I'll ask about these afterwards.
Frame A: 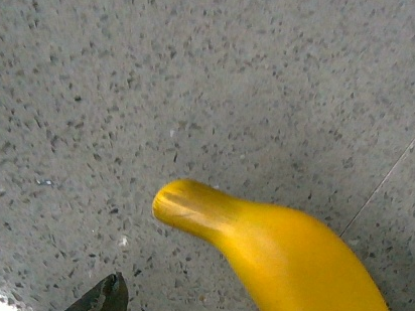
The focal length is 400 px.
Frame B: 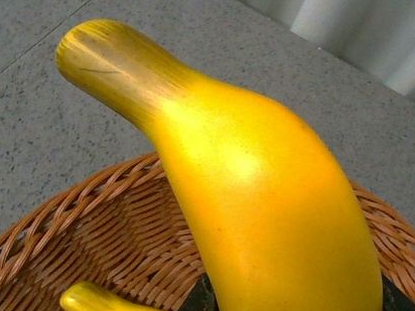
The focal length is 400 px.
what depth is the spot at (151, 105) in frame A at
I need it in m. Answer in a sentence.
I'd estimate 0.157 m.
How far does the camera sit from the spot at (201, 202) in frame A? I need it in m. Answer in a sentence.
The depth is 0.135 m.
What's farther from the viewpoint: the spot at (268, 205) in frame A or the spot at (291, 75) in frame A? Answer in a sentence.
That's the spot at (291, 75) in frame A.
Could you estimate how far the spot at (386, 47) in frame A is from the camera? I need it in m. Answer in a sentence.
It's 0.184 m away.
